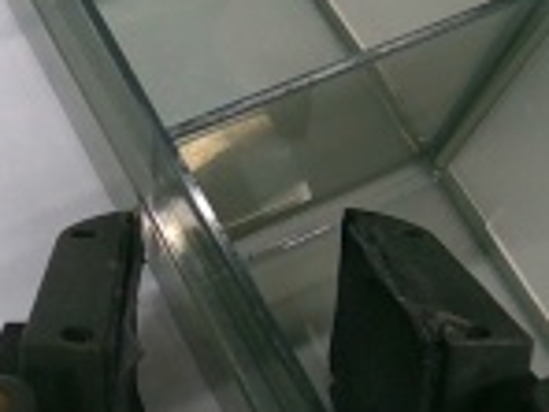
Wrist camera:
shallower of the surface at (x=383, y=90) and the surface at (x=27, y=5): The surface at (x=383, y=90)
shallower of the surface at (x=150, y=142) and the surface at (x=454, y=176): The surface at (x=150, y=142)
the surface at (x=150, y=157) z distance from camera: 0.077 metres
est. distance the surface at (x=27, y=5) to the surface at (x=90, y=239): 0.055 metres
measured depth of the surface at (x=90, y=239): 0.088 metres
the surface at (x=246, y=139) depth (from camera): 0.084 metres
